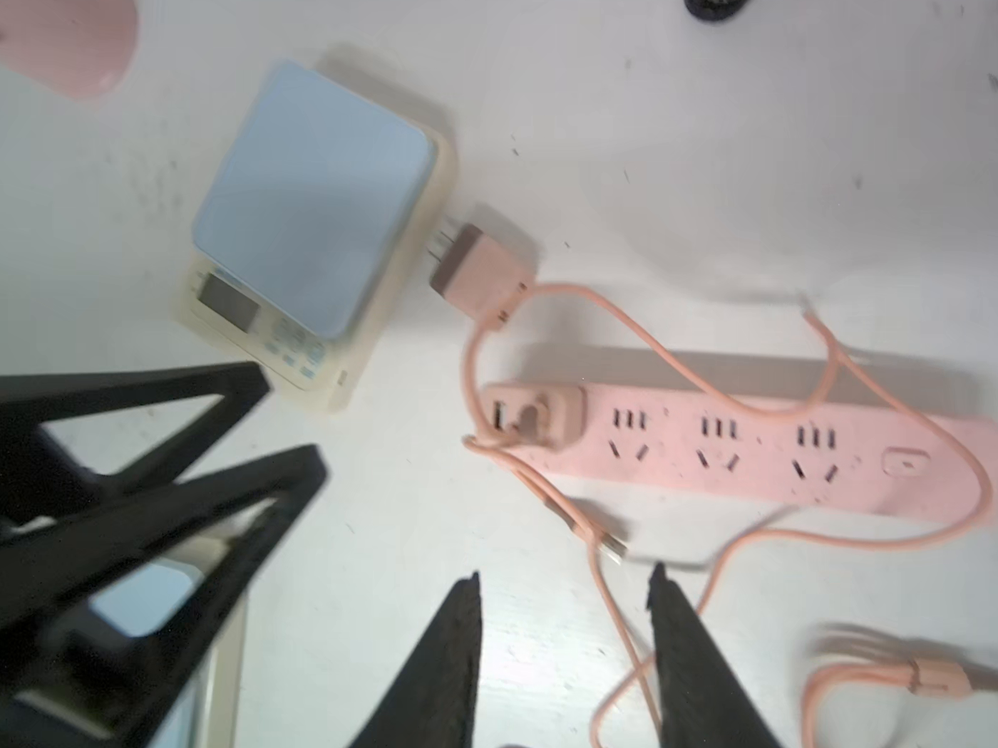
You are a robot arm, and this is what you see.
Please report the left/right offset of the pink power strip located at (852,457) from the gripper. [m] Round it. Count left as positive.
-0.13
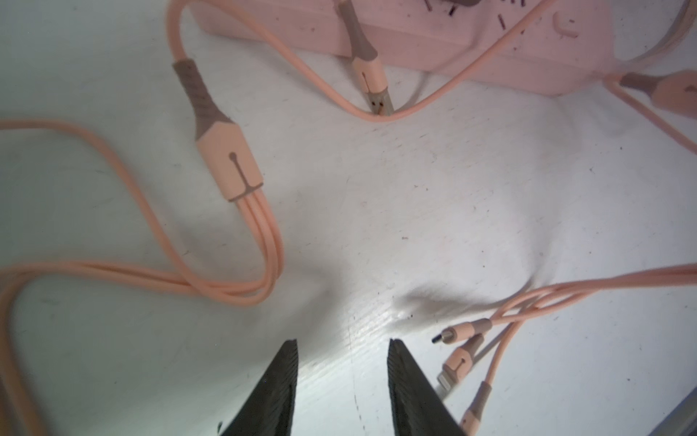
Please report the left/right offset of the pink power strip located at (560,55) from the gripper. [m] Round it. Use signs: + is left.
-0.12
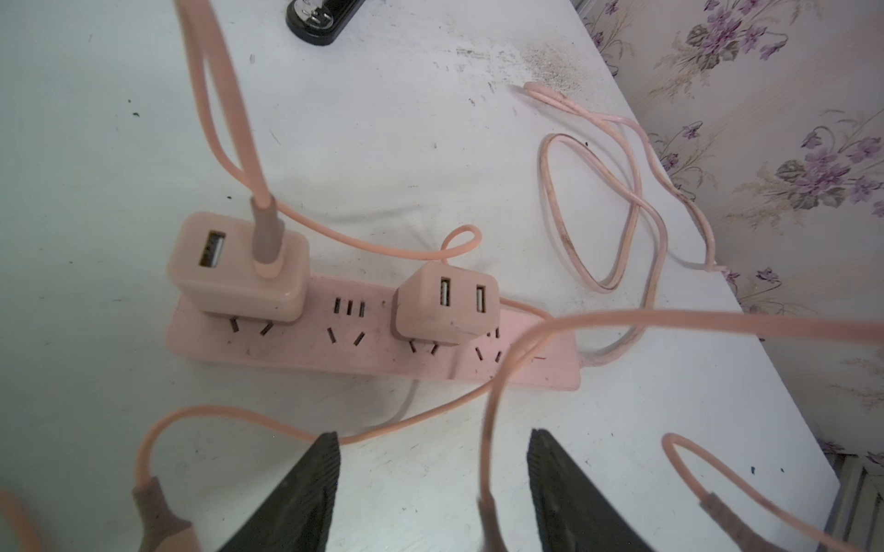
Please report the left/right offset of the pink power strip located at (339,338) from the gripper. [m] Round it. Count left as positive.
+0.05
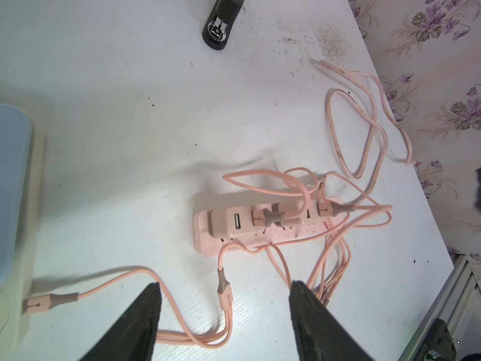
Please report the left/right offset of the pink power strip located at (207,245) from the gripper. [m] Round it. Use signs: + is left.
+0.02
